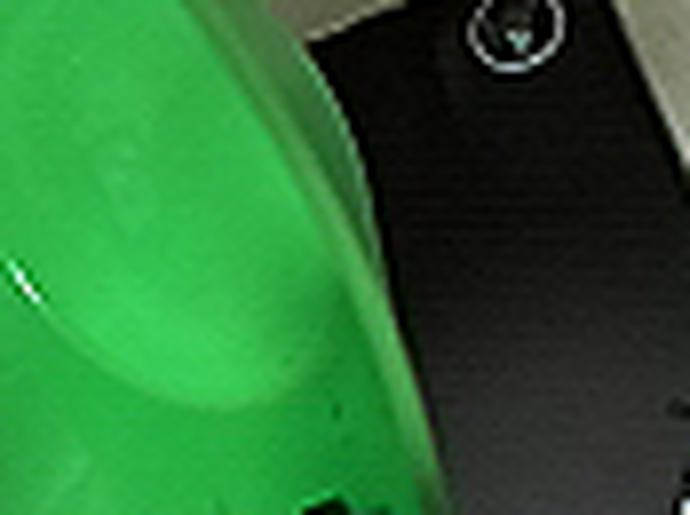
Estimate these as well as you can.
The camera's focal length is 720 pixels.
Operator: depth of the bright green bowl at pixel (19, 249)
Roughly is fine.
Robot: 19 centimeters
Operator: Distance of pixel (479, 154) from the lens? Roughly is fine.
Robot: 45 centimeters
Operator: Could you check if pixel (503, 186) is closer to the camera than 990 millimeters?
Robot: Yes
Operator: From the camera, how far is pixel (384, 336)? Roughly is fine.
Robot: 10 centimeters
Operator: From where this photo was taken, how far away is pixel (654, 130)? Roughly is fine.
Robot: 42 centimeters
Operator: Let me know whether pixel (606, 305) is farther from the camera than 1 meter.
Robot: No
